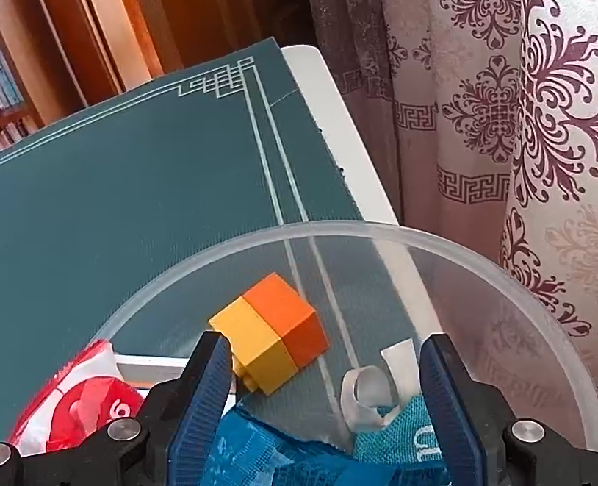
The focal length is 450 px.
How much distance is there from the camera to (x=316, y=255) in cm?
21.9

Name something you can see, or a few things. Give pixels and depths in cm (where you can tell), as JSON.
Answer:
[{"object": "clear plastic bowl", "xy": [469, 255]}, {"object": "red packet", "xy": [76, 403], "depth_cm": 14.8}]

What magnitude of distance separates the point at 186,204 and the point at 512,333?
0.229m

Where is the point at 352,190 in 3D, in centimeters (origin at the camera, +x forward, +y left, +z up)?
(28.2, -3.4, 3.3)

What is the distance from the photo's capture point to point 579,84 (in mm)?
169

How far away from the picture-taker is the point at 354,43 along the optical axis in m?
0.765

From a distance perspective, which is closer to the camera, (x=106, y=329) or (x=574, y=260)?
(x=106, y=329)

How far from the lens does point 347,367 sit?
0.658ft

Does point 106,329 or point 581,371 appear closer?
point 581,371

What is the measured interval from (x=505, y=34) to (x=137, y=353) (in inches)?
17.67

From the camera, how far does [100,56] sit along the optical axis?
1.230 meters

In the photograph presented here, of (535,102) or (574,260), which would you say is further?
(574,260)

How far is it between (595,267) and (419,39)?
50.0cm

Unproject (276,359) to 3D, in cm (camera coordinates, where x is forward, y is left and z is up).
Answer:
(18.8, 1.0, -5.0)

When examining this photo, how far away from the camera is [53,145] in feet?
1.445

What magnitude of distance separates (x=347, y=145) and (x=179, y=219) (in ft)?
0.423

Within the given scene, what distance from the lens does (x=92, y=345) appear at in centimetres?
17.9

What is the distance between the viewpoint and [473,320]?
0.186 metres
